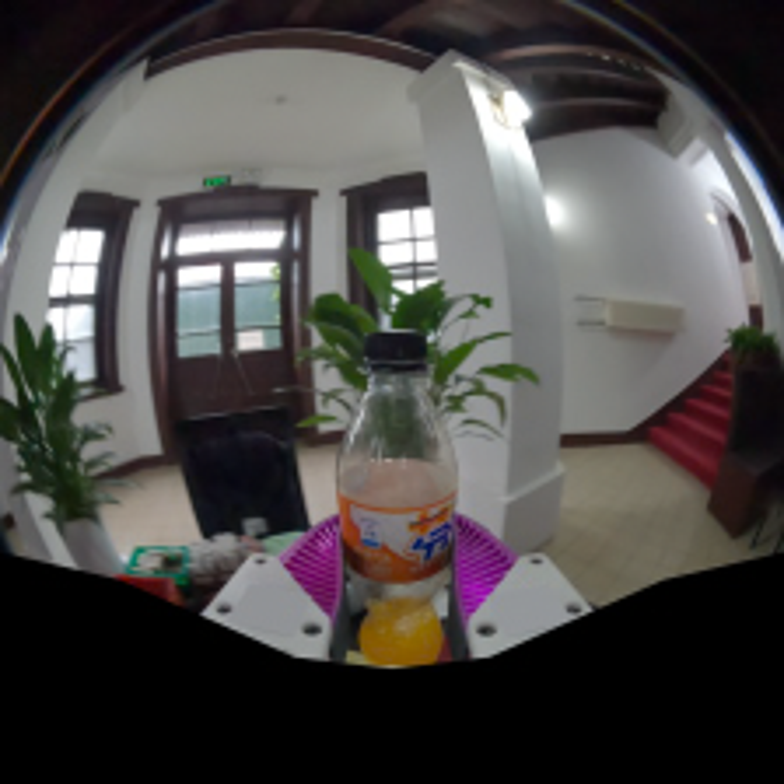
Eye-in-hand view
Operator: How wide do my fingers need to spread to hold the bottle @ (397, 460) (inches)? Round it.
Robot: 2 inches
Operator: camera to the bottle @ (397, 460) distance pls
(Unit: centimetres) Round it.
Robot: 10 centimetres
